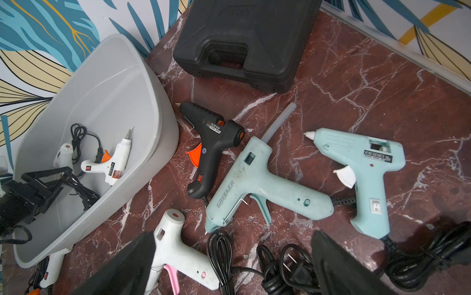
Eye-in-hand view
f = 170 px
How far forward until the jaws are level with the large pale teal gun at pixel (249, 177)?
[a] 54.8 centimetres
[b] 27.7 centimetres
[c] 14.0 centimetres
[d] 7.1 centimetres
[c]
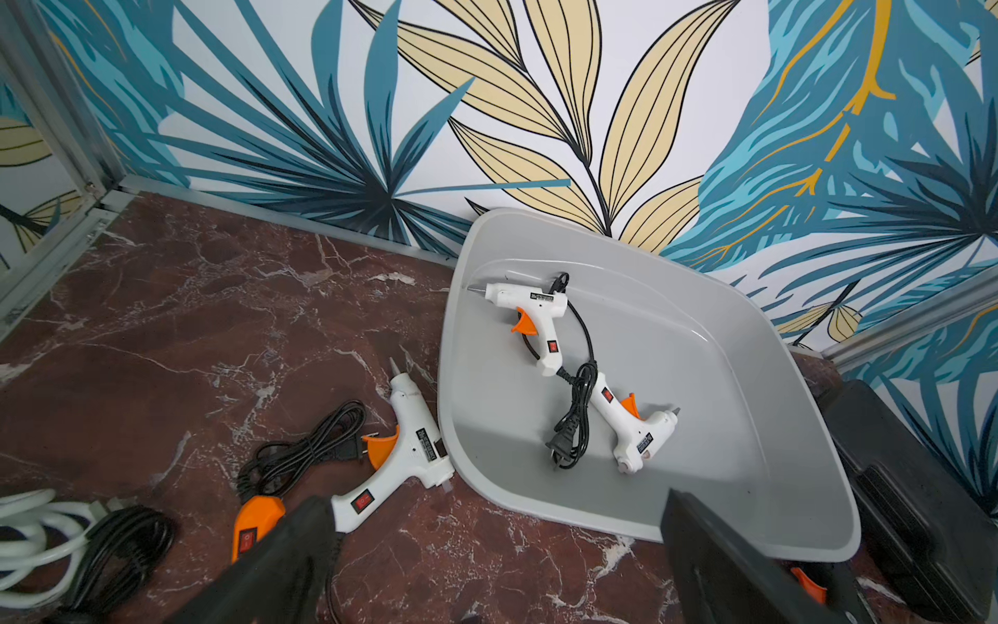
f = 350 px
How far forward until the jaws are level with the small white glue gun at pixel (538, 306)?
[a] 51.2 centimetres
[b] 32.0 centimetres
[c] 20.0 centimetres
[b]
